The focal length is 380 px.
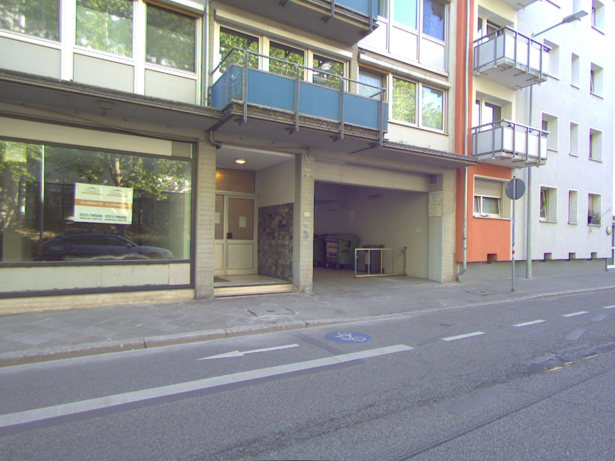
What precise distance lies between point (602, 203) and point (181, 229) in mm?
18854

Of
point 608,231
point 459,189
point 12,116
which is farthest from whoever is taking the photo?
point 608,231

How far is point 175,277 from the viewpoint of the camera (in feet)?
26.2

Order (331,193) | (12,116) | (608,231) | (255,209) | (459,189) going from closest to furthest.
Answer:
(12,116), (255,209), (459,189), (331,193), (608,231)

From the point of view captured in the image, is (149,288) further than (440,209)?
No

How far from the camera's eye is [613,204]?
18.5 meters

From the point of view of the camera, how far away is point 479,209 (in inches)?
537

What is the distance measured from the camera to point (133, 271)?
7.55 metres

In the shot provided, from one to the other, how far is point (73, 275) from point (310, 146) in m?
5.91

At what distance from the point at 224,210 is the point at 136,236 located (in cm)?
763

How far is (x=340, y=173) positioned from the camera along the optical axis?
1080 cm

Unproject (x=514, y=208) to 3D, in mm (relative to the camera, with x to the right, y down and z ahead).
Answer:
(7558, -780, 14029)

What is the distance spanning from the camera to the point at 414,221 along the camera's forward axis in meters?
13.3

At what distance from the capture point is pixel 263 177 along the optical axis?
11049 mm

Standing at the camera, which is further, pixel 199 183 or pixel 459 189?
pixel 459 189

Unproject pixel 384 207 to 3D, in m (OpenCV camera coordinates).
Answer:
(2.93, -0.84, 14.59)

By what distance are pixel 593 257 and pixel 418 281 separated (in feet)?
38.1

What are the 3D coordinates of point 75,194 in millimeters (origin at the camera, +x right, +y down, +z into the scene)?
(-4372, -648, 7036)

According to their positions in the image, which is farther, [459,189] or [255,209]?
[459,189]

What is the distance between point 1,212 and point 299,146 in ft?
28.1

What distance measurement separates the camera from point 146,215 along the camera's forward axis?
13.3 meters

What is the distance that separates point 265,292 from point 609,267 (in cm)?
1769

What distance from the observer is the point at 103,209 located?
23.9ft
